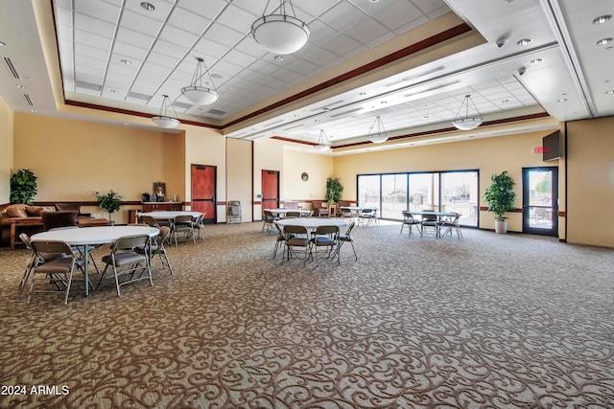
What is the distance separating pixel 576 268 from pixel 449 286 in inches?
126

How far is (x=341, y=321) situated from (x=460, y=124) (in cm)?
778

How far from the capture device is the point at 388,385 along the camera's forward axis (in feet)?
7.29

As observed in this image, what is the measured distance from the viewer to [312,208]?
16.4 meters

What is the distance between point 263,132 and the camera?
38.2 ft

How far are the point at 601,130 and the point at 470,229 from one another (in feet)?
16.3

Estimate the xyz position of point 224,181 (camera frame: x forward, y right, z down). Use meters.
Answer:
(12.27, -3.44, -0.97)

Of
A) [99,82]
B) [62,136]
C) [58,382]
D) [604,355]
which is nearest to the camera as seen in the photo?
[58,382]

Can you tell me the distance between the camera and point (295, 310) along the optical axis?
359 cm

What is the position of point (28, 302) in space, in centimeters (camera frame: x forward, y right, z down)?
(373, -355, 125)

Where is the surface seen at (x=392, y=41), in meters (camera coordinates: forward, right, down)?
(5.77, 1.69, -3.22)

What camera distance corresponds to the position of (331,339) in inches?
114

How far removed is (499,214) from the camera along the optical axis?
1064 cm

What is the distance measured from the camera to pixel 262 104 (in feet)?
32.0

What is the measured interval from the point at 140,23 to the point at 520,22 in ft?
20.0

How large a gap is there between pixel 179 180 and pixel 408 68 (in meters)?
9.22

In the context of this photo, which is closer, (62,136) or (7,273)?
(7,273)

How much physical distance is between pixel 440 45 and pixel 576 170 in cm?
648

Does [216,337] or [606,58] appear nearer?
[216,337]

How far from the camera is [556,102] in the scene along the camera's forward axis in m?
6.95

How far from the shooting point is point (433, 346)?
9.18 ft

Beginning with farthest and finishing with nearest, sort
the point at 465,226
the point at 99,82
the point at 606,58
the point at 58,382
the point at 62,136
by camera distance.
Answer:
the point at 465,226, the point at 62,136, the point at 99,82, the point at 606,58, the point at 58,382

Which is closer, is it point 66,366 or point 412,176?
point 66,366
